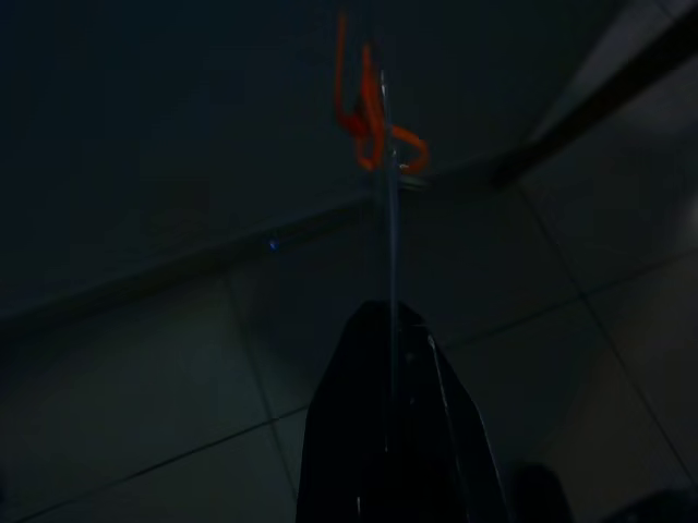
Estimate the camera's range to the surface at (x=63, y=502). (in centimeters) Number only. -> 66.3
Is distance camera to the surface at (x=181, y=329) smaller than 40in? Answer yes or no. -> Yes
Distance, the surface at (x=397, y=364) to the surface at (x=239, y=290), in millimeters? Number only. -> 729
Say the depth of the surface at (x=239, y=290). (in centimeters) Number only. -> 77.6
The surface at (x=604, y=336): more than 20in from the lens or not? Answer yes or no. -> Yes
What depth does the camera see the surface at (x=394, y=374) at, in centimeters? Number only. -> 7.5
